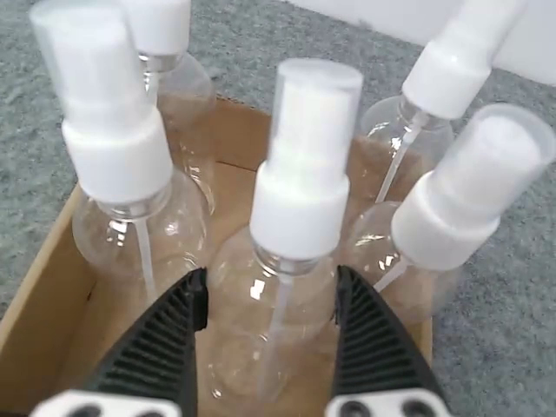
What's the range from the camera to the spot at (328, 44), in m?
0.434 meters or so.
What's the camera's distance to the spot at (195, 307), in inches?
The camera is 4.7 inches from the spot at (195, 307).
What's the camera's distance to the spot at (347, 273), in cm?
Approximately 13.3 centimeters.
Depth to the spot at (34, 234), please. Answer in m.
It's about 0.247 meters away.
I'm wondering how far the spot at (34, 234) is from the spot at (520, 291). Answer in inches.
It comes to 12.8 inches.
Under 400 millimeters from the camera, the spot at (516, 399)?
yep
